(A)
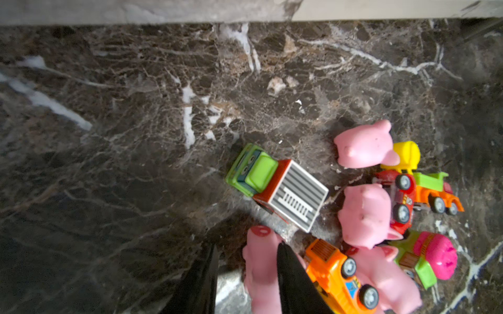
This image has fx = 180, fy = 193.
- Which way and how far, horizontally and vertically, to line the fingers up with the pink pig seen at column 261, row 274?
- right: 0.008 metres, down: 0.009 metres
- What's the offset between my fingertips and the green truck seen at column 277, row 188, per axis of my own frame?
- right: 0.016 metres, up: 0.031 metres, forward: 0.012 metres
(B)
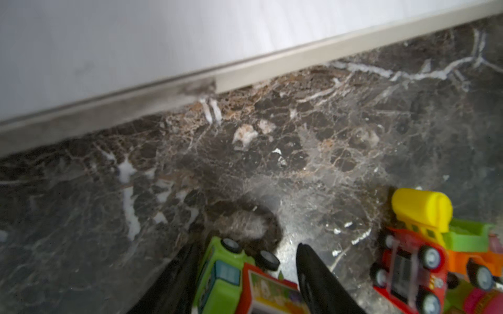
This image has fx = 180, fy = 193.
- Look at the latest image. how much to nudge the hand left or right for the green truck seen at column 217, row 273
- left: 0.012 metres
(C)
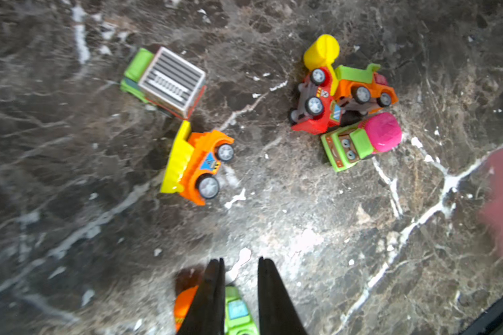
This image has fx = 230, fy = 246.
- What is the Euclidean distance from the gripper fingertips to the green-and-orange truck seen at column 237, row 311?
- 0.062 metres
